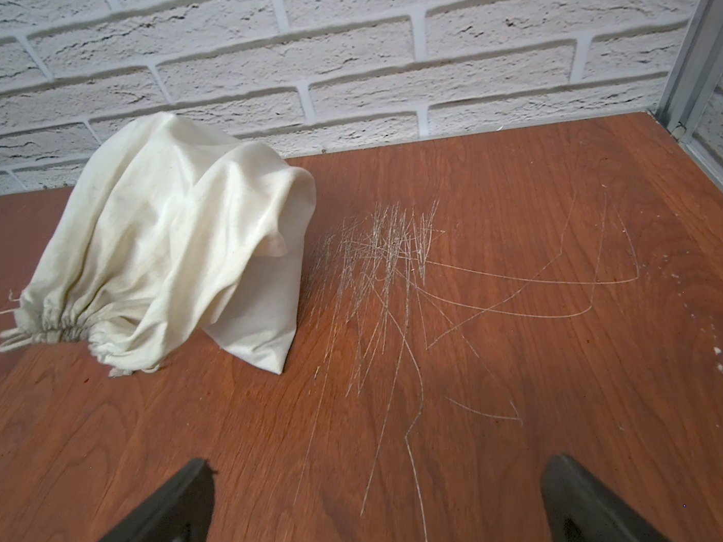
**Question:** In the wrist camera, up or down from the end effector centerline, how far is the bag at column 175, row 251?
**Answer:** up by 1.9 cm

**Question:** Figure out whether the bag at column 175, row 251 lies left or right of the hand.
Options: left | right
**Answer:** left

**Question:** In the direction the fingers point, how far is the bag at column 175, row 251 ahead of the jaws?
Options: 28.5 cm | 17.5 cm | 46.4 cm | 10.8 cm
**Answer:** 10.8 cm

